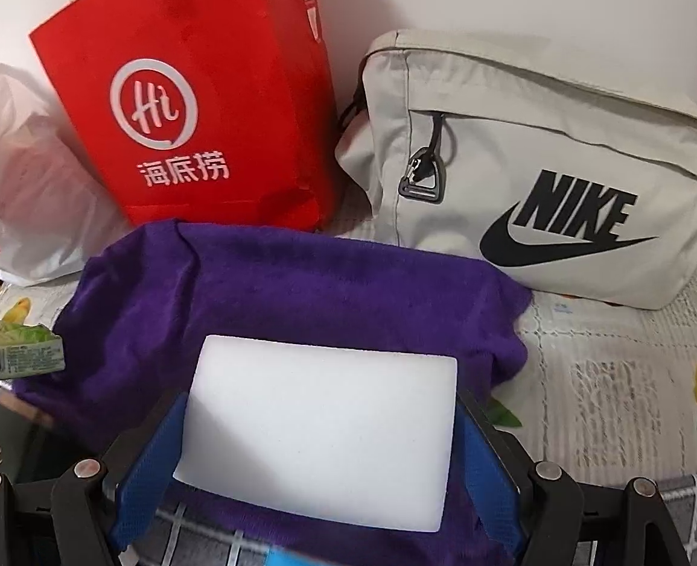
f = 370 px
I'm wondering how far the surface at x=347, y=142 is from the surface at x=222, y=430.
Roughly 0.255 meters
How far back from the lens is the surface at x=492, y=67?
Roughly 0.207 meters
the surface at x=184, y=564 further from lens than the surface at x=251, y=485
Yep
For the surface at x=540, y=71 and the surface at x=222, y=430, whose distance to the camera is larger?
The surface at x=540, y=71
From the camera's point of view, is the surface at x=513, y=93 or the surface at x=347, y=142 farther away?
The surface at x=347, y=142
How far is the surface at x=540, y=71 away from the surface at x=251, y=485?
Roughly 0.273 meters
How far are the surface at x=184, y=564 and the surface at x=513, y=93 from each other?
Roughly 0.369 meters
